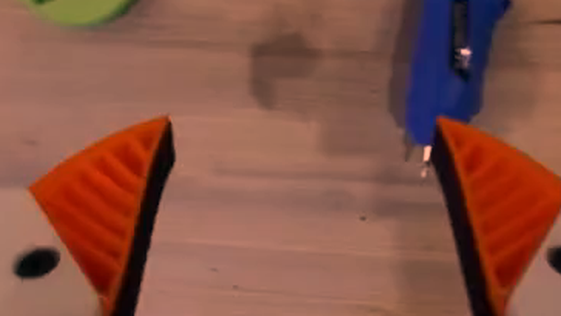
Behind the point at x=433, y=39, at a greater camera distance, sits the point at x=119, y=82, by 2.5in.
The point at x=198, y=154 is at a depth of 16.7in.
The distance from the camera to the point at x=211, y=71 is 15.9in.
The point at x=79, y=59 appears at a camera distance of 16.1in.
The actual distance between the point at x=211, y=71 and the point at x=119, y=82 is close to 2.7in.
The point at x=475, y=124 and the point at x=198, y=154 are 8.0in apart.
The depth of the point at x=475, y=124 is 15.9in.
